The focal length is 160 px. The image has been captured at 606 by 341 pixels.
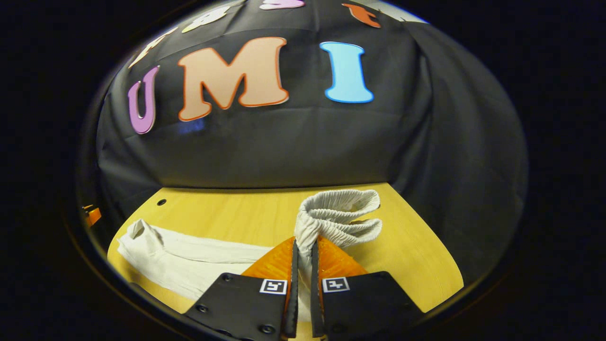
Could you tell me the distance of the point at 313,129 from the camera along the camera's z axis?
1.418 feet

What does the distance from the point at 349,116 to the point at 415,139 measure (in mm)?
322

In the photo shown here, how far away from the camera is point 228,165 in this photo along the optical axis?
464mm

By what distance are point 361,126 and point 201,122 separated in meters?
0.509

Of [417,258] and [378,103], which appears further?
[378,103]

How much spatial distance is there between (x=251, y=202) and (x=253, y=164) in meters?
0.141

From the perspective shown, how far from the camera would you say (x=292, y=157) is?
1.566ft

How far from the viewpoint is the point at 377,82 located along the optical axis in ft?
1.171

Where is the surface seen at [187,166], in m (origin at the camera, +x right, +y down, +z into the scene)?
(-0.434, -0.033, 0.444)

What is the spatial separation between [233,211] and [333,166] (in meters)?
0.363

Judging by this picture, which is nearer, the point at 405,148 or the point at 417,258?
the point at 417,258

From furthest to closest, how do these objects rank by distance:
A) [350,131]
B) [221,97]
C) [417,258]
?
[350,131], [221,97], [417,258]

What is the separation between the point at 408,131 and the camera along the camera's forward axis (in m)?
0.465

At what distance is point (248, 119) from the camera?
39.1 cm

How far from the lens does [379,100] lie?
0.394 meters

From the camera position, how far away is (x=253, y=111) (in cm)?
38.0

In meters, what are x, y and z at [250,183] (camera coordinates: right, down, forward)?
(-0.188, 0.035, 0.513)

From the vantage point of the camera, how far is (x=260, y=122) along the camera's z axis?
1.315 feet

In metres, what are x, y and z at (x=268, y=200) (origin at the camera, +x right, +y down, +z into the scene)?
(-0.116, 0.095, 0.475)

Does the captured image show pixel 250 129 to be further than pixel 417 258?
Yes

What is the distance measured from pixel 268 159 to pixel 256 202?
0.159 metres

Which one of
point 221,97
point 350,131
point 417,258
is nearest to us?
point 417,258

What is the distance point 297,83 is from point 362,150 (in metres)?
0.325
